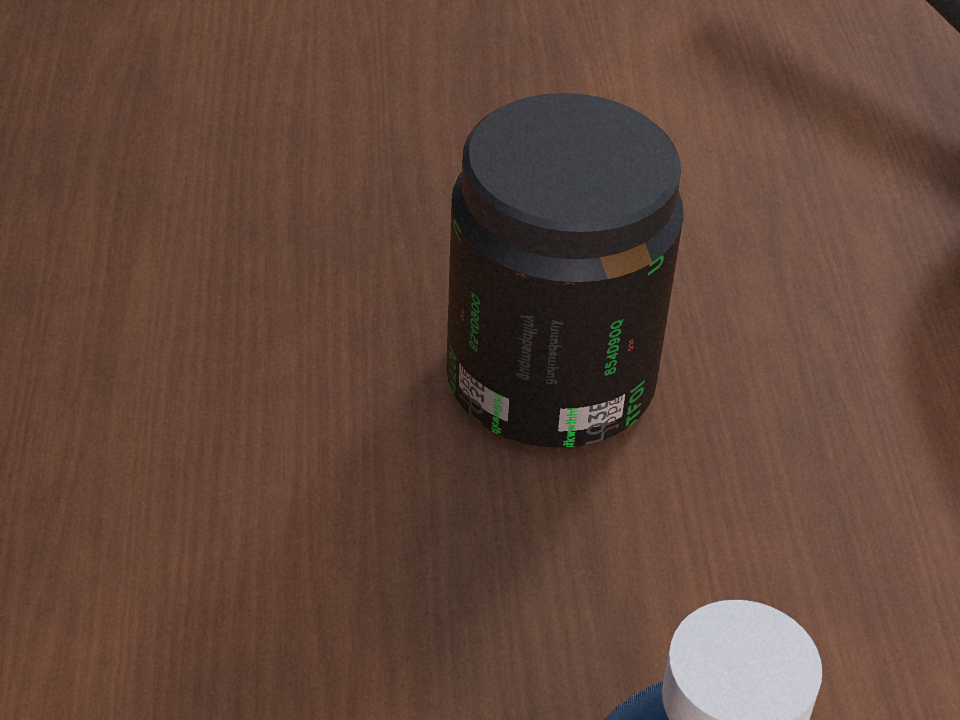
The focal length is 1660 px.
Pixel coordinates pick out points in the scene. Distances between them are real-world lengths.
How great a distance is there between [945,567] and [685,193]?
202mm

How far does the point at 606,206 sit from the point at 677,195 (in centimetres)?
4.3

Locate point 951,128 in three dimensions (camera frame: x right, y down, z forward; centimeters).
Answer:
(20.4, -10.0, 72.0)

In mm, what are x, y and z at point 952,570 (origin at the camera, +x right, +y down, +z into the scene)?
(156, 70, 550)

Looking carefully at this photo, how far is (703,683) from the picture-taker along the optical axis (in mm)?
323

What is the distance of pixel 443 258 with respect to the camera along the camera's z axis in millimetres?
649

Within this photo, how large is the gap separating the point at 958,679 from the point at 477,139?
228 mm

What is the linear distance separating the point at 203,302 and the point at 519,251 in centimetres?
15.8

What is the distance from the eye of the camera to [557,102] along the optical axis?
0.550 m

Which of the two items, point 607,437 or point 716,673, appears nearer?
point 716,673

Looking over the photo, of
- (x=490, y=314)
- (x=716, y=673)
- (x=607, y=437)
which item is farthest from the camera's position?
(x=607, y=437)

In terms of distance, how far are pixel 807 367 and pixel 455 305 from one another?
0.141 metres

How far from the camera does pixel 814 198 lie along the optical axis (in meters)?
0.683

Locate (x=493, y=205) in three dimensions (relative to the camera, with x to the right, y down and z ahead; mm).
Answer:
(4, -48, 515)

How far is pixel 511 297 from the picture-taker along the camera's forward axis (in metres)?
0.530

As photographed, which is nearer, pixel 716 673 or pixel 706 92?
pixel 716 673

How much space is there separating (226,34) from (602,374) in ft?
0.964

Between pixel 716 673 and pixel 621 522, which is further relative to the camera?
pixel 621 522

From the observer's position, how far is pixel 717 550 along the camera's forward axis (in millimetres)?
552

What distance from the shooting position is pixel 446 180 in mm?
683

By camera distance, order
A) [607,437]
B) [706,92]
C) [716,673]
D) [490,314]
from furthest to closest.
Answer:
[706,92]
[607,437]
[490,314]
[716,673]

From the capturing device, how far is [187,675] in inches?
20.10

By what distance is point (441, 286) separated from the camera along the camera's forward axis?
2.092 feet
